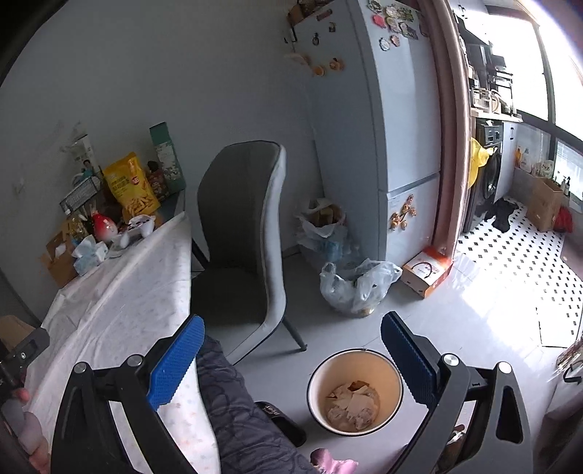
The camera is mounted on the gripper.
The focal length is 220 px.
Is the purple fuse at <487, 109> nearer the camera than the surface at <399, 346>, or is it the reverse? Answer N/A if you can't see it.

N/A

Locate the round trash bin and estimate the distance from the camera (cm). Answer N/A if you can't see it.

<356, 391>, 62 cm

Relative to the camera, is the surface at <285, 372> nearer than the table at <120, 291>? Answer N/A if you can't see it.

no

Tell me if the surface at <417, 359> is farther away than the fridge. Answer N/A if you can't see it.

no

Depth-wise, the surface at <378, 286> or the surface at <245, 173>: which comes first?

It's the surface at <245, 173>.

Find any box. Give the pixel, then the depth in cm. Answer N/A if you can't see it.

<426, 272>, 105 cm

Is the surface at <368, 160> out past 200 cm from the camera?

no

